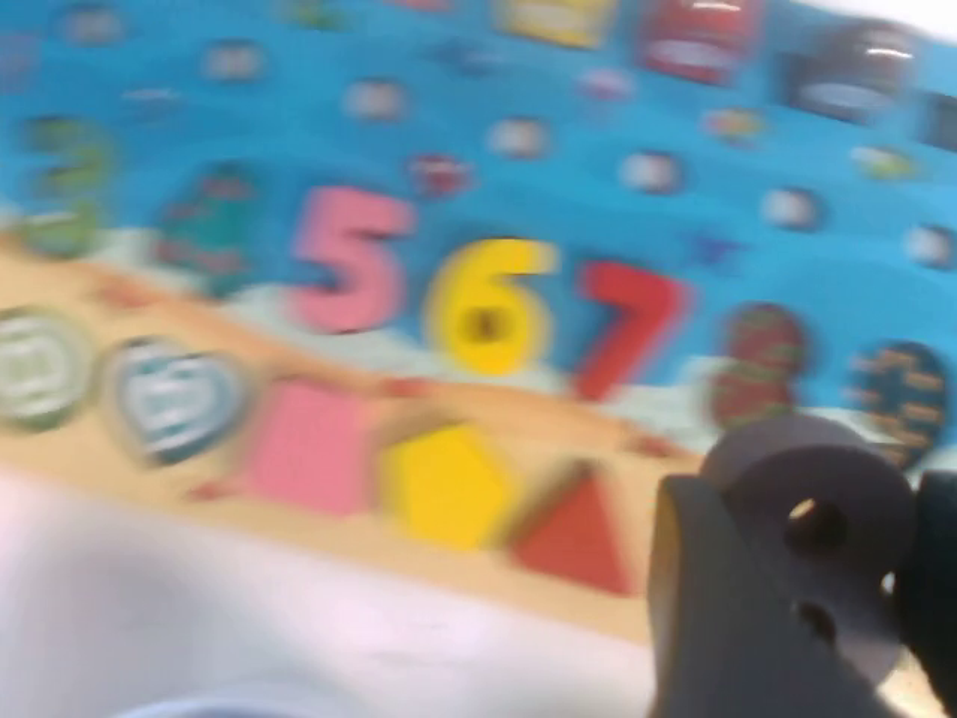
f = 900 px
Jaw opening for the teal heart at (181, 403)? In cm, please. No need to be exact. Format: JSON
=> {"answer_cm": 4}
